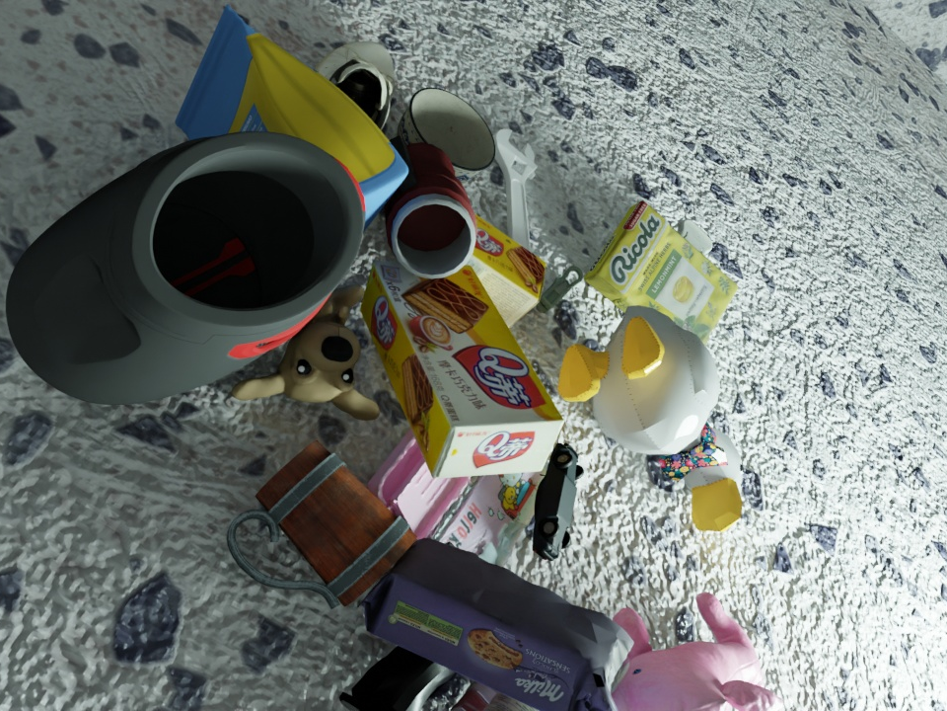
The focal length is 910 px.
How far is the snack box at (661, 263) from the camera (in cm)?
113.8
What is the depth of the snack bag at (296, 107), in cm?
81.5
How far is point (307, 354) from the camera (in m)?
0.733
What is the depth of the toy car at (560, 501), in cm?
87.3
